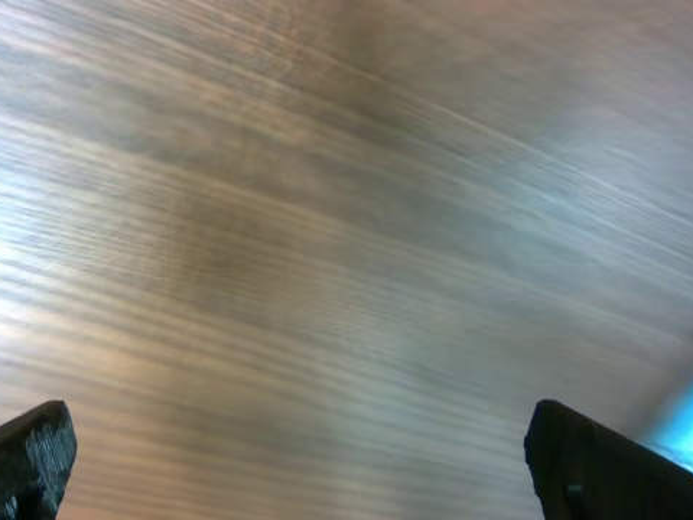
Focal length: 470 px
Operator: From the camera, how far is the spot at [117, 467]?
Robot: ~152 mm
Operator: What's the range from the camera to the spot at [637, 218]?
Robot: ~150 mm
Operator: Checking: how far is the spot at [257, 176] from my camera right now?
Robot: ~119 mm
Operator: What's the range from the camera to the spot at [553, 101]?
Robot: ~127 mm
Operator: What's the depth of the spot at [299, 26] in this frame?
Robot: ~106 mm
